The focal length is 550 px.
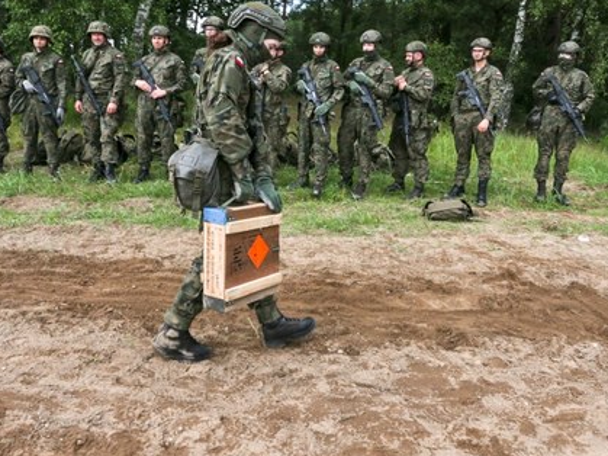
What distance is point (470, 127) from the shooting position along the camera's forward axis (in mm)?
7921

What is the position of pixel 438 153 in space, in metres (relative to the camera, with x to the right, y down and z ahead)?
(2.96, -1.64, 11.87)

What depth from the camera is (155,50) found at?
8392 mm

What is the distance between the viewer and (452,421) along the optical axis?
2860 millimetres

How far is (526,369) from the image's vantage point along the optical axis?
136 inches

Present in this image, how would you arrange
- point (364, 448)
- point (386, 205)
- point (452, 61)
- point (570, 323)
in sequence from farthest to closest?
1. point (452, 61)
2. point (386, 205)
3. point (570, 323)
4. point (364, 448)

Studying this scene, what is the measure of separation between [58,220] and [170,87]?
283 centimetres

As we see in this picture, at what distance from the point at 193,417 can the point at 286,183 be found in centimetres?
652

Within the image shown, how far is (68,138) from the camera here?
985 centimetres

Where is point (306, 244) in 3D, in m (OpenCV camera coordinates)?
(0.04, 0.18, 5.93)

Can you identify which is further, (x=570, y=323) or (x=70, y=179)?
(x=70, y=179)

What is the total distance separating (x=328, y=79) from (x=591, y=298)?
4.98 m

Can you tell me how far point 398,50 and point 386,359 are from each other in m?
18.7

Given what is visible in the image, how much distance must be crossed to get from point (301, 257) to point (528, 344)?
2.41 metres

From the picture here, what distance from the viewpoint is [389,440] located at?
269 cm

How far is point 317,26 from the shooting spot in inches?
1003

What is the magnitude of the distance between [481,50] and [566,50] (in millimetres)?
1222

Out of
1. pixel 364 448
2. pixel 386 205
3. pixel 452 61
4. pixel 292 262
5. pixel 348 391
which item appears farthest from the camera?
pixel 452 61

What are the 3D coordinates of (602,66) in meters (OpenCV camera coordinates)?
(8.50, -4.59, 15.08)

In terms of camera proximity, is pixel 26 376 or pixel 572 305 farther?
pixel 572 305

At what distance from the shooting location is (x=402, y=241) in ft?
20.1

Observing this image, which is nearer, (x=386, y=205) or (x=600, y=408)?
(x=600, y=408)

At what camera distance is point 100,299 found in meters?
4.44
